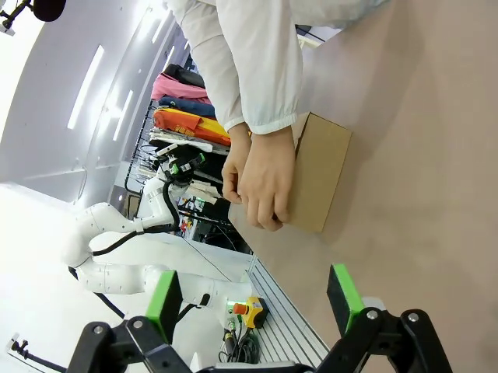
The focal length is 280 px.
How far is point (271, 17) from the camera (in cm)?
33.2
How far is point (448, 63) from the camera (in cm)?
26.0
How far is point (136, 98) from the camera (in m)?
5.55
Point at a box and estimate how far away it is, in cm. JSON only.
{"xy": [320, 172], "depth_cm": 44.5}
